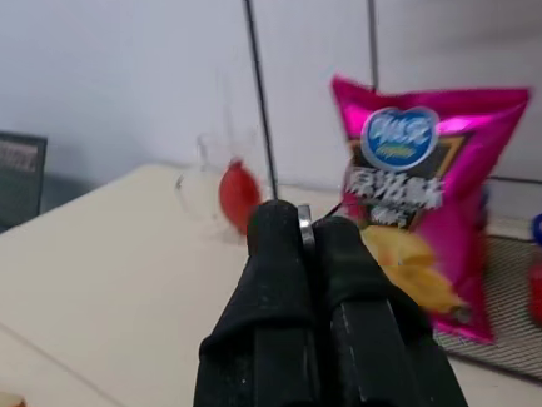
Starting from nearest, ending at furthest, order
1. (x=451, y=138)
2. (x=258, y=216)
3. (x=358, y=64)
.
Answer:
1. (x=258, y=216)
2. (x=451, y=138)
3. (x=358, y=64)

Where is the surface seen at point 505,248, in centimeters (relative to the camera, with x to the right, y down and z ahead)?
(22.3, 4.3, 47.4)

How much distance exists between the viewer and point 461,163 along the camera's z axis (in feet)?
1.101

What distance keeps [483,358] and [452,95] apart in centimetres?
18.6

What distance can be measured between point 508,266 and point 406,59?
23.6cm

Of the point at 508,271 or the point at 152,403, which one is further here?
the point at 508,271

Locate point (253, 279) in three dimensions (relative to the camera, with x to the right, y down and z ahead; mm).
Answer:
(-3, 11, 73)

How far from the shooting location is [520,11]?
0.460m

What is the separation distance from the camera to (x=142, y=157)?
0.904 m

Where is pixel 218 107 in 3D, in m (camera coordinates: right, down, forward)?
(-0.079, -0.145, 0.739)

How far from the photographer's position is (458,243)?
345 millimetres

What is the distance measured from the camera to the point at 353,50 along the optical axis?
0.566m

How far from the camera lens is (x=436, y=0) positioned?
49.3 cm

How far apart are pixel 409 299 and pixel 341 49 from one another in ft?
1.785

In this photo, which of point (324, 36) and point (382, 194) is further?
point (324, 36)

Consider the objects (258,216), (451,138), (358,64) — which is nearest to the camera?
(258,216)

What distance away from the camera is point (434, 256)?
1.154 feet

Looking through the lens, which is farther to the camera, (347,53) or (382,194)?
(347,53)

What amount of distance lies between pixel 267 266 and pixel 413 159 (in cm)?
29.0

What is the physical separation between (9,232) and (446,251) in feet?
2.002

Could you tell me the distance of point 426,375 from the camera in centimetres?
6.3

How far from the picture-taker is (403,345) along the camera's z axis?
0.063 meters

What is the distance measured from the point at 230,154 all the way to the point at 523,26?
31.1 cm
